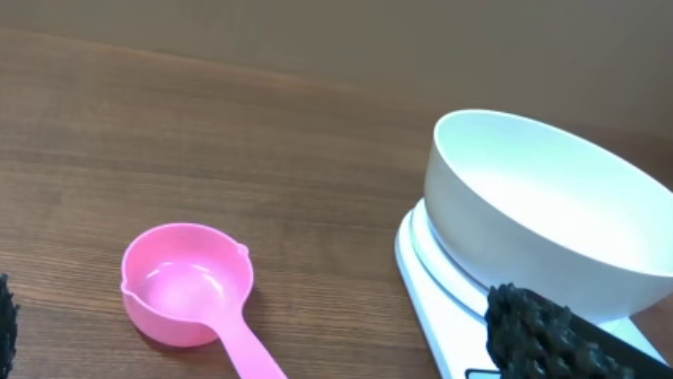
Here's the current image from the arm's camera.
### In this shot, which object is farther from the gripper's fingertips, the white scale at 445,291 or the white bowl at 554,217?
The white bowl

### In this photo, is the gripper on the left or the right side of the pink scoop at 187,264?
Right

### Would going 30 cm forward take the gripper's fingertips beyond the pink scoop at 187,264? Write 1 for yes and 0 for no.
1

